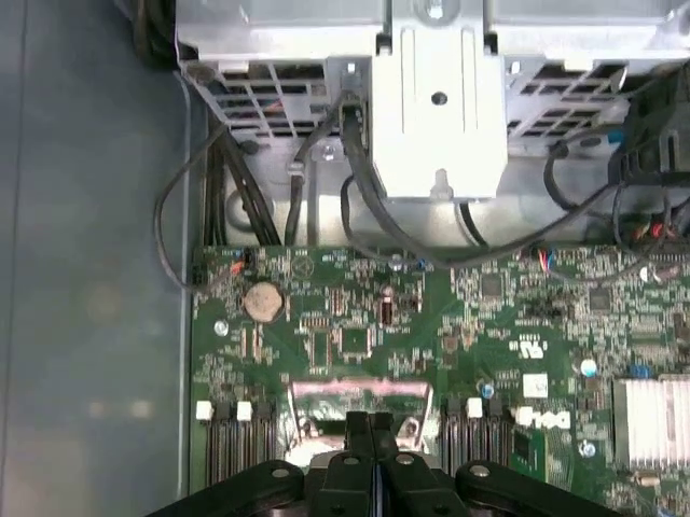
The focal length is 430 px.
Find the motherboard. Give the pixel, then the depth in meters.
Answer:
[325,324], 0.231 meters

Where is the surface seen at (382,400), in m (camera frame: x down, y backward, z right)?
(0.071, -0.222, 0.021)

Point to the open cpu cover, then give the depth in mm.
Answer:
[361, 391], 225 mm

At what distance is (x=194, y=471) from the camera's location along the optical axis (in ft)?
0.739

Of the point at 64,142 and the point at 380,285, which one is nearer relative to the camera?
the point at 64,142

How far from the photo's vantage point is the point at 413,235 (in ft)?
0.810

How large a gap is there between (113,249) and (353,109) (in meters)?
0.109

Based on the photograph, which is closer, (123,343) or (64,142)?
(64,142)

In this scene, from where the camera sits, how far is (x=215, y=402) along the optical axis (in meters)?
0.215

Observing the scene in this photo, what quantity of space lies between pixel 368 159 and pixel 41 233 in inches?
4.30

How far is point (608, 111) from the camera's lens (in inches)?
8.03

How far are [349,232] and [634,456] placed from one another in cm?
18.6

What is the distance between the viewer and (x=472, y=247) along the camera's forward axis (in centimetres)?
23.2

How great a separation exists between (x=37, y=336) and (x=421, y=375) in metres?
0.172

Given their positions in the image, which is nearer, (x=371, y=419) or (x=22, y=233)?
(x=22, y=233)

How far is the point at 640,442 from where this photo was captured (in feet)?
0.705

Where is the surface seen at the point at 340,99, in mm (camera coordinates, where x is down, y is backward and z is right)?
(-74, -193, -1)

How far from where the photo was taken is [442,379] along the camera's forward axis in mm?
228

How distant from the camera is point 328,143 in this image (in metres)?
0.246
